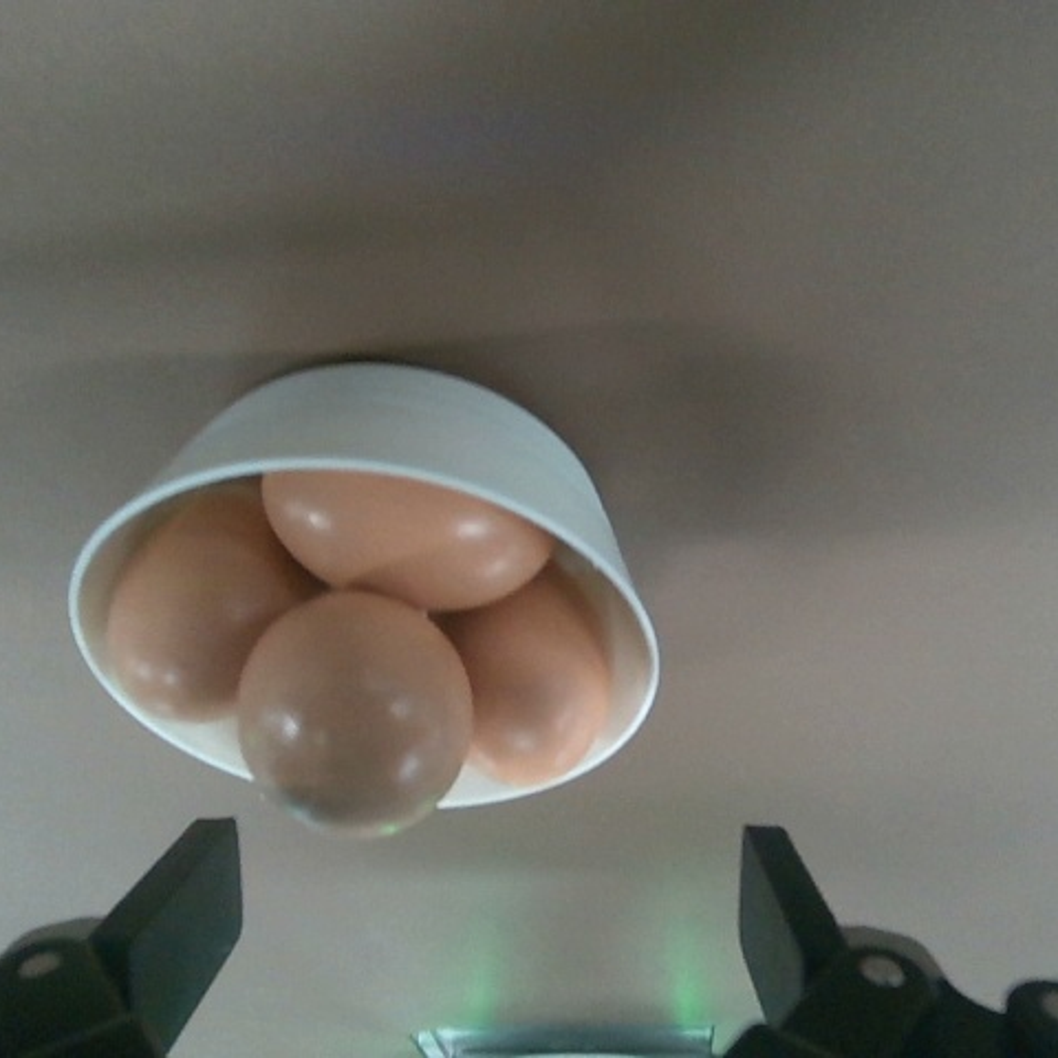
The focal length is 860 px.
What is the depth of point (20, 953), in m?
0.106
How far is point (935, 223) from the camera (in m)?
0.157
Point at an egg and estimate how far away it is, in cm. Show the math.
Pixel: (413, 541)
Edges: (267, 506), (535, 573)
Size in pixels = √((535 − 267)² + (573 − 506)²) = 276 px
Physical size ≈ 5.3 cm
Distance from the camera = focal length × physical size ÷ size in pixels = 860 × 5.3 ÷ 276 = 16.5 cm
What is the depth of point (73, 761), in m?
0.300
